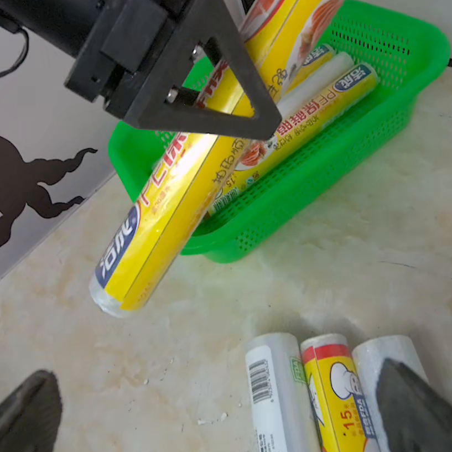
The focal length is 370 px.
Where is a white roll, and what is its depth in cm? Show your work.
Position in the image: (287, 440)
Opposite edges: (255, 434), (314, 424)
Size in the image = sqrt((314 - 255)**2 + (434 - 424)**2) = 60 px
True size ~ 4.5 cm
Distance from the camera = focal length * true size / size in the image = 370 * 4.5 / 60 = 27.8 cm
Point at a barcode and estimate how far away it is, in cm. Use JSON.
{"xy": [257, 370], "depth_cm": 30.5}
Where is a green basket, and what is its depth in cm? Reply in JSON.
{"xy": [386, 39], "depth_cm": 46.2}
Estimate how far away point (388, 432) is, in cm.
9.2
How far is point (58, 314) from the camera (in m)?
0.467
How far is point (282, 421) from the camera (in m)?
0.275
